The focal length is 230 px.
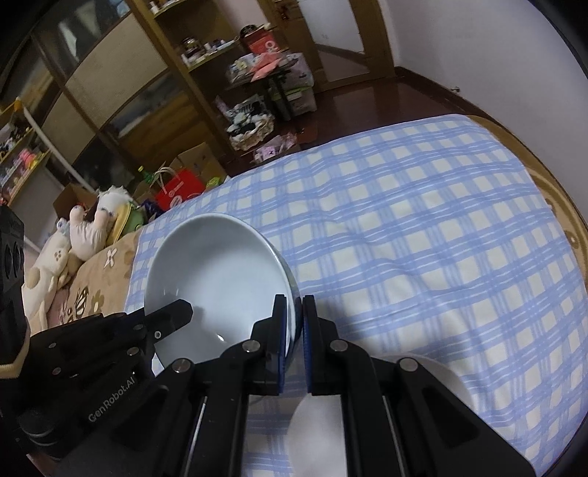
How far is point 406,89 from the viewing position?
1.332m

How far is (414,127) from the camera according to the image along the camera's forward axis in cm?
35.8

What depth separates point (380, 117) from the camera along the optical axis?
1.208 m

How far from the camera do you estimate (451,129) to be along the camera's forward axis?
325 mm

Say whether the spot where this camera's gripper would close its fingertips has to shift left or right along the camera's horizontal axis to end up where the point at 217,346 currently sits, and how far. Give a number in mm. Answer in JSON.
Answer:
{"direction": "left", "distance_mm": 57}

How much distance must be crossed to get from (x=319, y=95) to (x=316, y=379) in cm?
203.3

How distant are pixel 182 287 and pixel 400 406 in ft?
0.503

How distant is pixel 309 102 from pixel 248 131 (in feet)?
1.815

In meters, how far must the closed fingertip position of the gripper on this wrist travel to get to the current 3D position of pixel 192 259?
0.079

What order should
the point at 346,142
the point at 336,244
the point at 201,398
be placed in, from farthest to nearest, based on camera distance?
the point at 346,142, the point at 336,244, the point at 201,398

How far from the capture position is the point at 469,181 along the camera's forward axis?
259mm

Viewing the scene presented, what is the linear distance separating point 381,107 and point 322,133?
0.502m

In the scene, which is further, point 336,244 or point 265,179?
point 265,179

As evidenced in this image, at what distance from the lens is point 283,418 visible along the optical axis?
8.18 inches

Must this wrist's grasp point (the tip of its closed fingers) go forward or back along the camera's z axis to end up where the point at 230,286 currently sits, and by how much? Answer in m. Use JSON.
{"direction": "forward", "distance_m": 0.027}

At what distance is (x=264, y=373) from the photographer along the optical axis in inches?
2.65

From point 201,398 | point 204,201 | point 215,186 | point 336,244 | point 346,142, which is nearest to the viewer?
point 201,398

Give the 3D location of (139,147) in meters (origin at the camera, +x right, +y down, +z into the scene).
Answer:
(-1.057, -0.665, 1.194)

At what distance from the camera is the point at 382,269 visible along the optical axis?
0.809ft

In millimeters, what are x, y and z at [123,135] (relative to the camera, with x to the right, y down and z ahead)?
(-1150, -733, 1088)

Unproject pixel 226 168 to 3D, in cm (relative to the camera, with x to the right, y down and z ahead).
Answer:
(-42.8, -48.7, 137.0)

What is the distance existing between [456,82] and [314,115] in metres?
1.062

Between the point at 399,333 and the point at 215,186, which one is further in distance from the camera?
the point at 215,186

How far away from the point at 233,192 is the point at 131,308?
1.115 feet

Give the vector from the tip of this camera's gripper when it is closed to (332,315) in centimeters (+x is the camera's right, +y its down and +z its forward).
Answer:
(4.4, 4.6, 11.9)

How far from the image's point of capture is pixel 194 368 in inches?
2.56

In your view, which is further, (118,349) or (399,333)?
(399,333)
